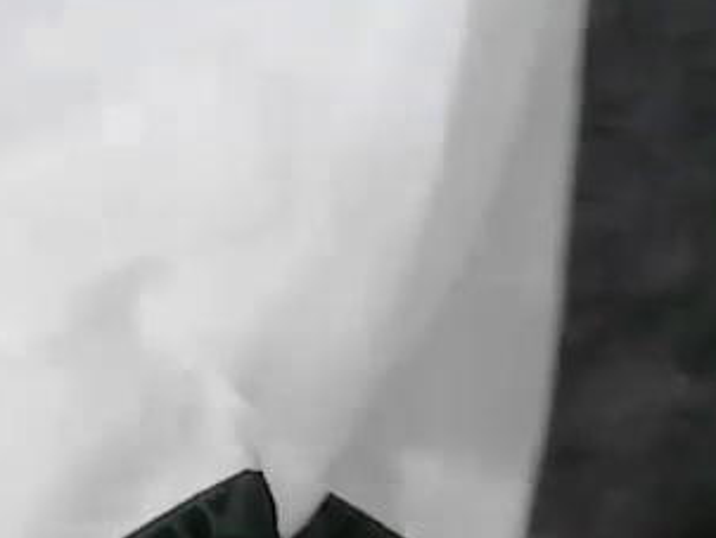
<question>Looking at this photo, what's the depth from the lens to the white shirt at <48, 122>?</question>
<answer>12.3 centimetres.</answer>
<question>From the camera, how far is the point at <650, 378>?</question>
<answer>13.9 centimetres.</answer>
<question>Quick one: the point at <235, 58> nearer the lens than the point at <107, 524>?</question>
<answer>Yes.</answer>
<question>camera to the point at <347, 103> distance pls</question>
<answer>11.8 centimetres.</answer>
